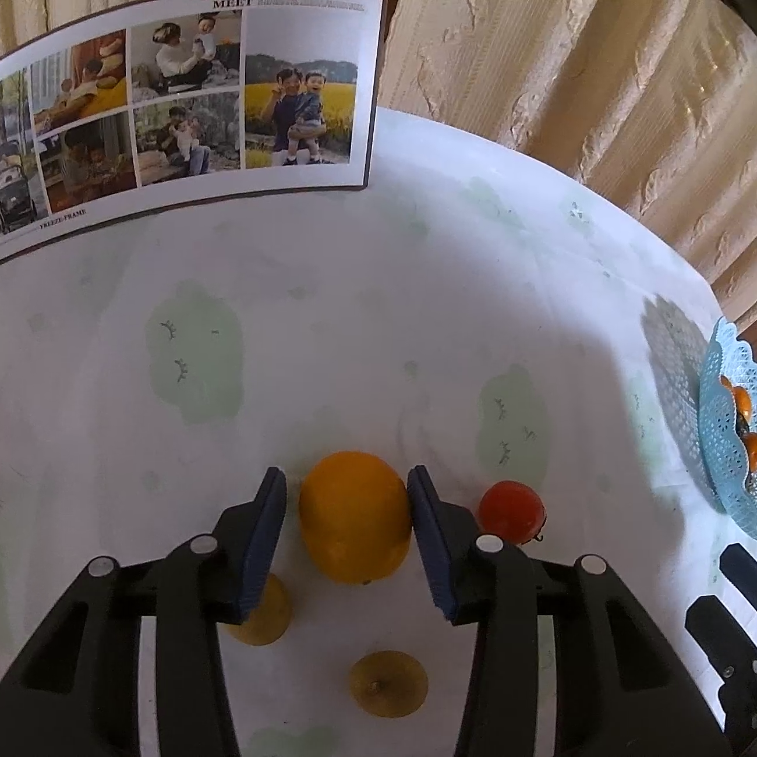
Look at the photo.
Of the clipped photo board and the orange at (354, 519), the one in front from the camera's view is the orange.
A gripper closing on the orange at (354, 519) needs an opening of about 3.5 centimeters.
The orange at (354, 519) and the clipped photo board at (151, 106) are 22.8 centimeters apart.
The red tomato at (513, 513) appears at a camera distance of 12.1 centimeters.
